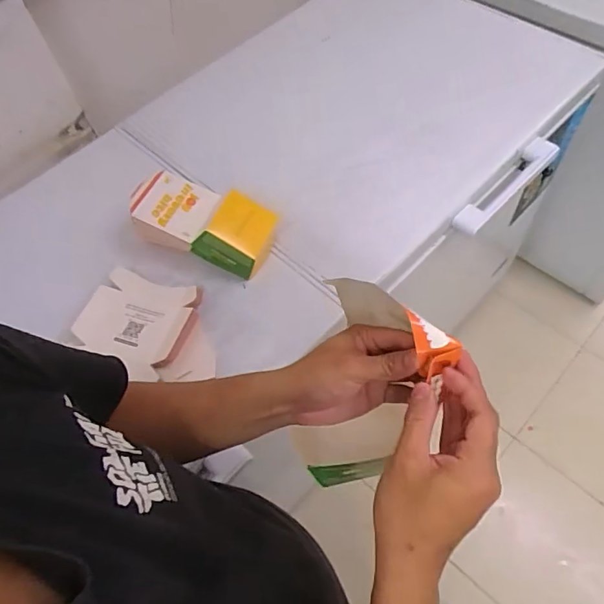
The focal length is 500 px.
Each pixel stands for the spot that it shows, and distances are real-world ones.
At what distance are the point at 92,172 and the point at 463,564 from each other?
1463 mm

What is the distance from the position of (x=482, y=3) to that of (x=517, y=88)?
1.456ft

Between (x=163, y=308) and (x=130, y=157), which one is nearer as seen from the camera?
(x=163, y=308)

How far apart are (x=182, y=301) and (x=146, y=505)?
0.529m

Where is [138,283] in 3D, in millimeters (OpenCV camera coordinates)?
(-277, -31, 841)

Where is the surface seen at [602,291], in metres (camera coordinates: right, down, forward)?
(1.081, -0.036, 1.790)

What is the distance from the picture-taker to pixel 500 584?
1.442m

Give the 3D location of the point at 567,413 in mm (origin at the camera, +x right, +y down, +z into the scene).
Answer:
(875, 368, 1641)

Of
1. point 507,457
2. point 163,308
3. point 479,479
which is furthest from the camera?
point 507,457

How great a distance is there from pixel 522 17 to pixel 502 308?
0.965 meters

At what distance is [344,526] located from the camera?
1305 millimetres

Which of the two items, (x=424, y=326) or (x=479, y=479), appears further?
(x=424, y=326)

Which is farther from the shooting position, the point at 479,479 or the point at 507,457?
the point at 507,457

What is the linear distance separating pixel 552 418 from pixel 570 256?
0.554 m

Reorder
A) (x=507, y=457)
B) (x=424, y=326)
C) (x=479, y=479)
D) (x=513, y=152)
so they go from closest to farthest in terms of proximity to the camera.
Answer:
(x=479, y=479)
(x=424, y=326)
(x=513, y=152)
(x=507, y=457)

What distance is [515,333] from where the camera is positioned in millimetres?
1801

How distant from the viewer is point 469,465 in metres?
0.315

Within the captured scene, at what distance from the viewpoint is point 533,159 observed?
1.020 meters

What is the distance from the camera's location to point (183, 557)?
30.6cm

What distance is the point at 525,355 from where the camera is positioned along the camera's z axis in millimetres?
1759

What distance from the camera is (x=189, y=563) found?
30.7cm

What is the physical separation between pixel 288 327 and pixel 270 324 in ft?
0.096

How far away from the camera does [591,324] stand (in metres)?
1.772
